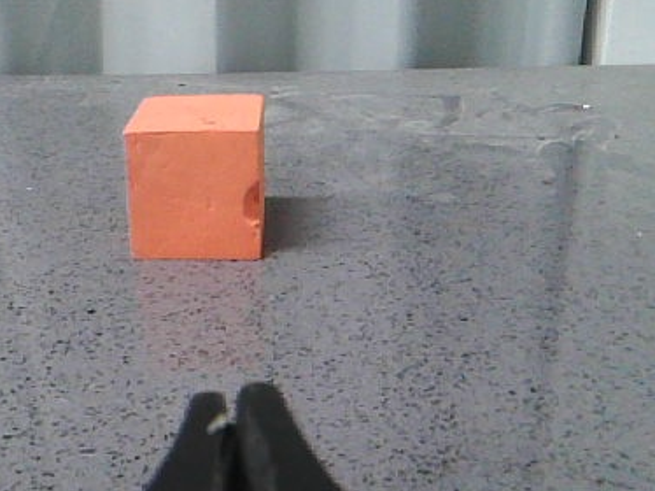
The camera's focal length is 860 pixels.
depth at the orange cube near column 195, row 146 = 373 mm.
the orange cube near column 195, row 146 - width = 60 mm.
